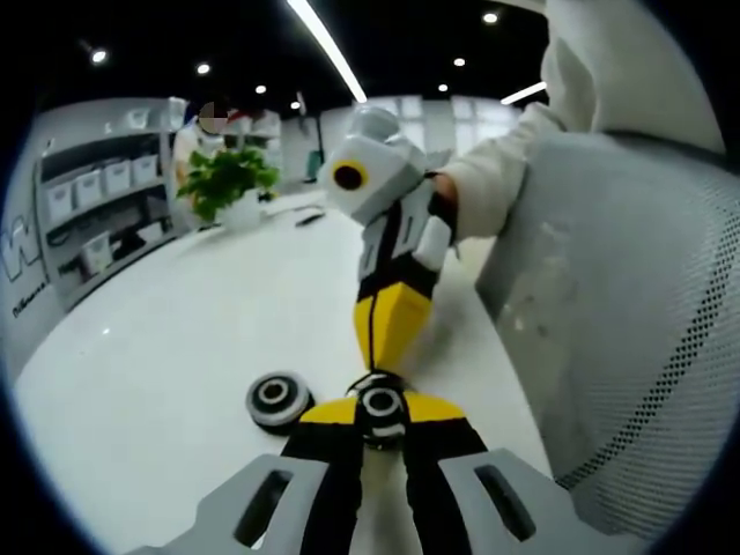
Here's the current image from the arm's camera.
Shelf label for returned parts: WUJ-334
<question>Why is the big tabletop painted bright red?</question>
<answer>It isn't red; it's white.</answer>
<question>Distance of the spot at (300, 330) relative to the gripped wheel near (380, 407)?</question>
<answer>124 mm.</answer>
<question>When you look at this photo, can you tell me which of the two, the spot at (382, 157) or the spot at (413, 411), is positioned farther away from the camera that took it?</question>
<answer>The spot at (382, 157).</answer>
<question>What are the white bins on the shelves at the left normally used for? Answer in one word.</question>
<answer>Storage</answer>
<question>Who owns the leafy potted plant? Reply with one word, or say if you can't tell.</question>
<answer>Unknown</answer>
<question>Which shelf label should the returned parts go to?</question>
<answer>The returned parts should go to the shelf labelled WUJ-334.</answer>
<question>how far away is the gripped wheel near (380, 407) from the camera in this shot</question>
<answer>126 mm.</answer>
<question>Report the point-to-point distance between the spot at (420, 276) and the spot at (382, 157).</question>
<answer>92 mm.</answer>
